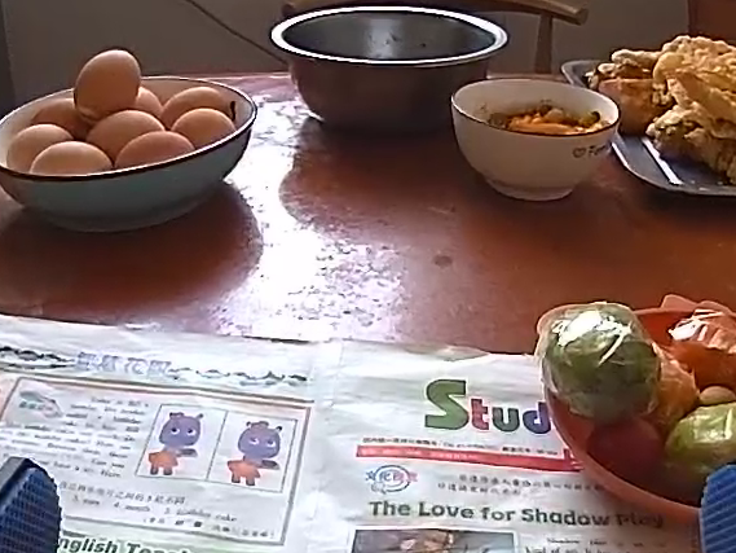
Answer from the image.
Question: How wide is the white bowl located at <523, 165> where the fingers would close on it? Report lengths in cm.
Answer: 10.1 cm

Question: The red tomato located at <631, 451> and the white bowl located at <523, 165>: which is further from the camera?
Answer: The white bowl

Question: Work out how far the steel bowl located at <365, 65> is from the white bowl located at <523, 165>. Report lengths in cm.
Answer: 14.5 cm

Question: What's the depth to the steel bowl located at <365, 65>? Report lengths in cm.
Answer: 56.5 cm

